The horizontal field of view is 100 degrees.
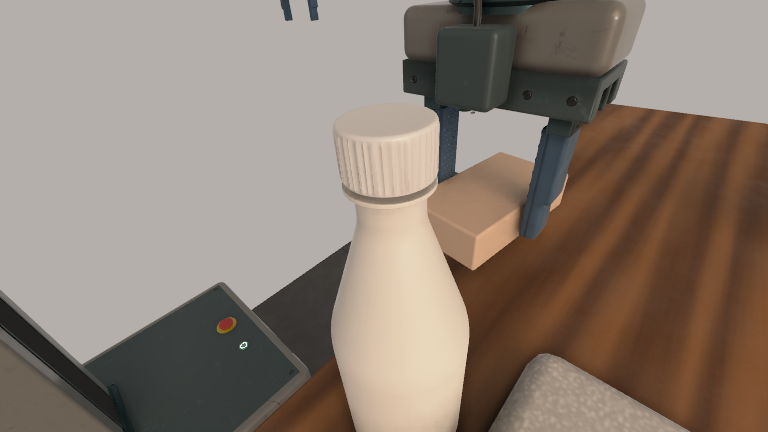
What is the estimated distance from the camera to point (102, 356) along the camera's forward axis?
781 mm

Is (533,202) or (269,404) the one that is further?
(269,404)

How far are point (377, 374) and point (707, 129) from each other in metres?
0.58

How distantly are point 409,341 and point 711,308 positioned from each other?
9.29 inches

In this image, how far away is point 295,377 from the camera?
707mm

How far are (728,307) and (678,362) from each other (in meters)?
0.07

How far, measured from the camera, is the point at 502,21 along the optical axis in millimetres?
153

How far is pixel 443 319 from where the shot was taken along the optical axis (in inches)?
4.23

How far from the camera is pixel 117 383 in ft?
2.37

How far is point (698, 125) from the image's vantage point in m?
0.45

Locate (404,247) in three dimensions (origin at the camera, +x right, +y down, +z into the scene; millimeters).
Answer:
(6, 9, 95)

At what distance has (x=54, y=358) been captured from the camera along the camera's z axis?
54.1 cm

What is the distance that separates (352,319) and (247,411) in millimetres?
705

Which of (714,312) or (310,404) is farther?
(714,312)

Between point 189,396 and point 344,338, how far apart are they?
0.78 metres

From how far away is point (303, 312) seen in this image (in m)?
1.17

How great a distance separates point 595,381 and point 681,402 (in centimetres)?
5.6

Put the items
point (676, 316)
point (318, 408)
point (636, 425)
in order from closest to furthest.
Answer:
point (636, 425)
point (318, 408)
point (676, 316)

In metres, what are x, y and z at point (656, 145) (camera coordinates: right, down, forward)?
(0.345, -0.089, 0.412)

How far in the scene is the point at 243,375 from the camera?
71.8cm

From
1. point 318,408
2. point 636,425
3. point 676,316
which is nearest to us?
point 636,425

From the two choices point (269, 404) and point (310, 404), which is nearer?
point (310, 404)

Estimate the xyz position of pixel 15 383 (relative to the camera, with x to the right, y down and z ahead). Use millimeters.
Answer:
(-510, 232, 450)
